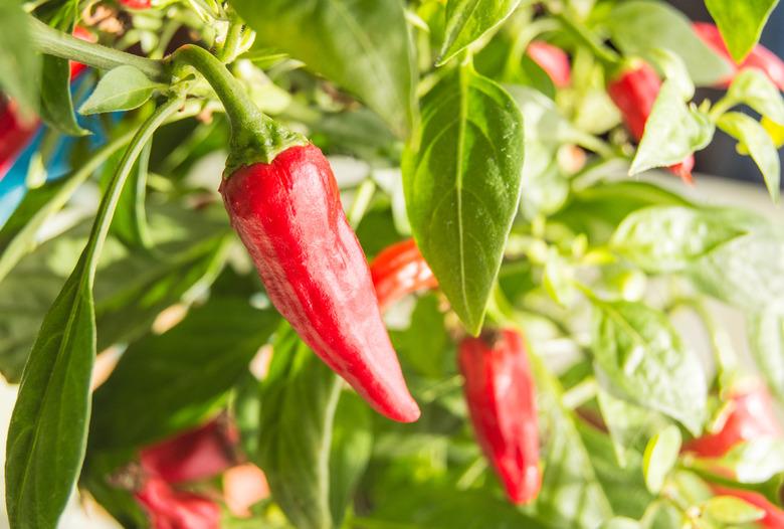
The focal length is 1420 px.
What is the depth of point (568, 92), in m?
0.526
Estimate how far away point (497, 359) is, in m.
0.410
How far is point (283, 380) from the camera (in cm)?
37.9
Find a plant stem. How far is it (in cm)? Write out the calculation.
Location: (91, 52)
Edges: (32, 34), (170, 75)
Apparent span = √((170 − 32)² + (75 − 34)²) = 144 px
Physical span ≈ 2.8 cm
Depth = focal length × physical span ÷ apparent span = 1420 × 2.8 ÷ 144 = 27.6 cm
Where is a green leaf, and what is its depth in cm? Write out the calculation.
Location: (464, 186)
Edges: (468, 65), (468, 329)
Apparent span = 329 − 65 = 264 px
Physical span ≈ 5.6 cm
Depth = focal length × physical span ÷ apparent span = 1420 × 5.6 ÷ 264 = 30.1 cm
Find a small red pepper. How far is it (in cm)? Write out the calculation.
Location: (503, 409)
Edges: (486, 335), (525, 502)
Apparent span = √((525 − 486)² + (502 − 335)²) = 171 px
Physical span ≈ 5.0 cm
Depth = focal length × physical span ÷ apparent span = 1420 × 5.0 ÷ 171 = 41.5 cm
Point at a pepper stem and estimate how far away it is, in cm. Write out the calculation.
Location: (239, 113)
Edges: (186, 44), (274, 158)
Apparent span = √((274 − 186)² + (158 − 44)²) = 144 px
Physical span ≈ 2.8 cm
Depth = focal length × physical span ÷ apparent span = 1420 × 2.8 ÷ 144 = 27.6 cm
